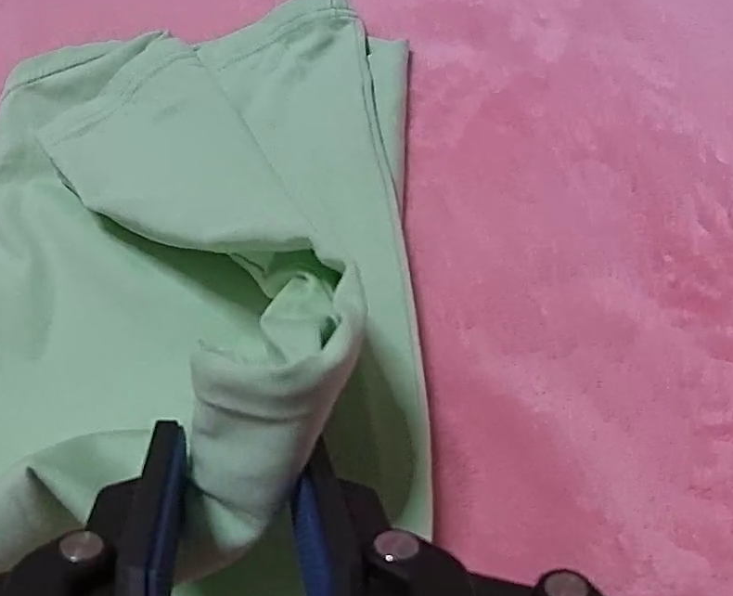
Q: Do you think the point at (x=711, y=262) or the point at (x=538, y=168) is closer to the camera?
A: the point at (x=711, y=262)
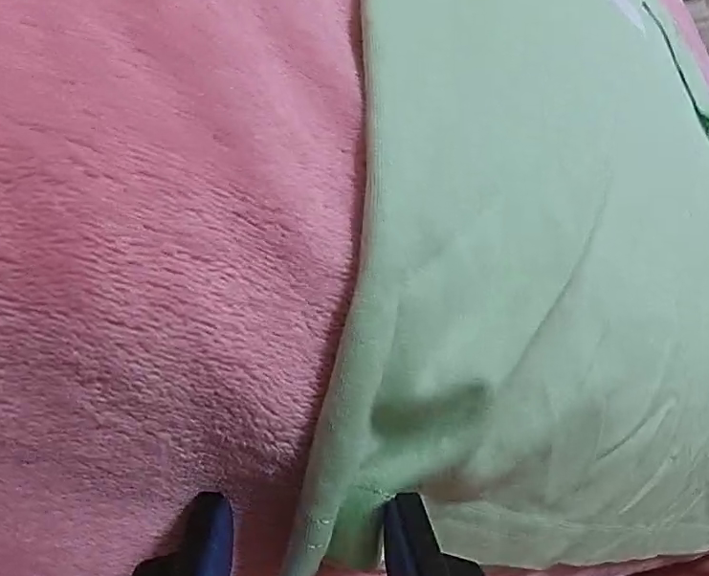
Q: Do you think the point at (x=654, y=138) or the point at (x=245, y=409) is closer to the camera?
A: the point at (x=245, y=409)
